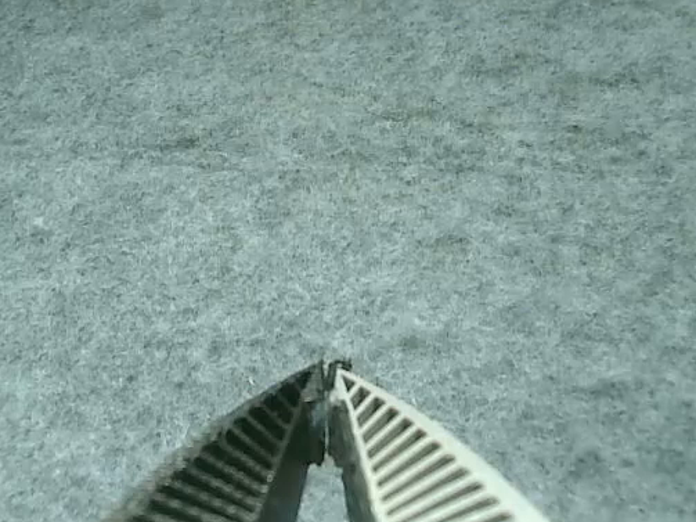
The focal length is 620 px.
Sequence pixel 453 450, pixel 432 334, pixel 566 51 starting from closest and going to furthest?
1. pixel 453 450
2. pixel 432 334
3. pixel 566 51

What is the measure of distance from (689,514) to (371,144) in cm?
13.2

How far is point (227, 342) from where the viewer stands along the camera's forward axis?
7.17 inches

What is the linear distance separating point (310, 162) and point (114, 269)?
7.2 centimetres

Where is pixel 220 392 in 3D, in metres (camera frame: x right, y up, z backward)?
(-0.036, -0.037, -0.176)

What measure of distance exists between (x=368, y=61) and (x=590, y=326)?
0.114 metres

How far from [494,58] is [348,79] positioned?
0.158 ft

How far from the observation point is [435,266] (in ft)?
0.584

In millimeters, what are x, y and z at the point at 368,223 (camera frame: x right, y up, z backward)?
(6, 11, -188)

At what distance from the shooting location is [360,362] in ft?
0.559

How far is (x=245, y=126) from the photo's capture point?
214mm

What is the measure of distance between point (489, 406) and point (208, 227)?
0.336 ft

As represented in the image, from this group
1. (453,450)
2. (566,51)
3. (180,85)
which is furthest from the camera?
(180,85)

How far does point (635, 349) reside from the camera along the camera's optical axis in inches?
6.22

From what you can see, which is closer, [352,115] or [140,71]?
[352,115]

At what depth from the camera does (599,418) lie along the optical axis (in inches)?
6.01

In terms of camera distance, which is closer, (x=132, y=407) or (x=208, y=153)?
(x=132, y=407)

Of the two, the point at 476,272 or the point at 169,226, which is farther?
the point at 169,226

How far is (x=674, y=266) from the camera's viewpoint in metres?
0.165

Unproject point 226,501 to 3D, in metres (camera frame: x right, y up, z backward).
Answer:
(-0.018, -0.036, -0.091)

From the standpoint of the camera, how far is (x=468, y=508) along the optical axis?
0.087 metres

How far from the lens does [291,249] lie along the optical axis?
0.190 m
